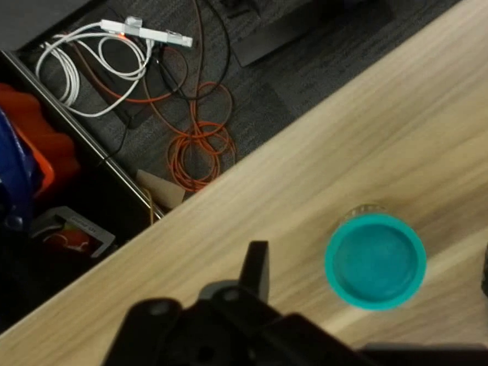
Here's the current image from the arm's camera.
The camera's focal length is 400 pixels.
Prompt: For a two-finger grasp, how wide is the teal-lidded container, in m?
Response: 0.051 meters

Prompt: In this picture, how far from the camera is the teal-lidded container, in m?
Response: 0.208 meters

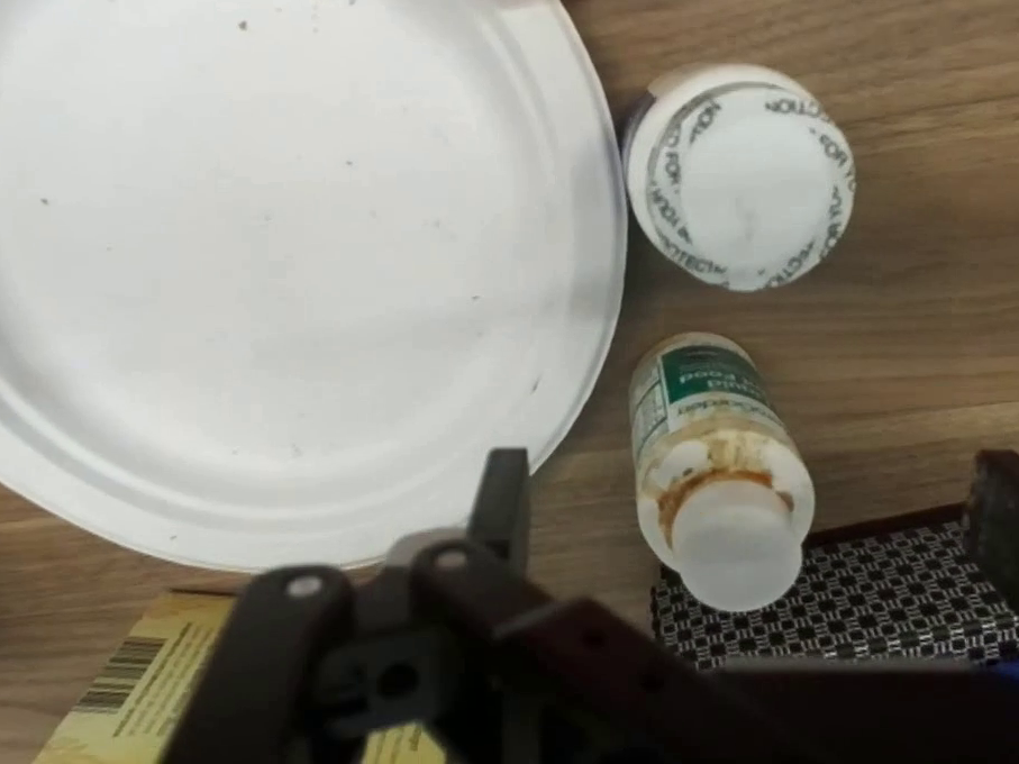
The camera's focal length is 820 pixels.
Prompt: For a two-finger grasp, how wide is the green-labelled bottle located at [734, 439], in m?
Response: 0.040 meters

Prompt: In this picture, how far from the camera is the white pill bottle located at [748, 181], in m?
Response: 0.158 meters

